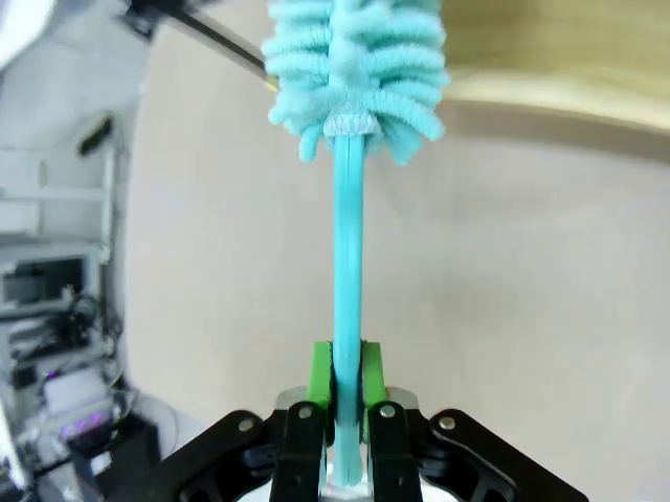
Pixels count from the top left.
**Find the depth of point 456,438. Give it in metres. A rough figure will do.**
0.09m

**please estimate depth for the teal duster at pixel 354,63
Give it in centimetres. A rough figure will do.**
11cm

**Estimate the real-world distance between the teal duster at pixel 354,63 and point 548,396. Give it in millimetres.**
379mm

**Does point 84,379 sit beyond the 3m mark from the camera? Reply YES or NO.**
NO

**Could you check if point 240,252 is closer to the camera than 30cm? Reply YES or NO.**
NO

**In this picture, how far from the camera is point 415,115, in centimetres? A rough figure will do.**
12cm

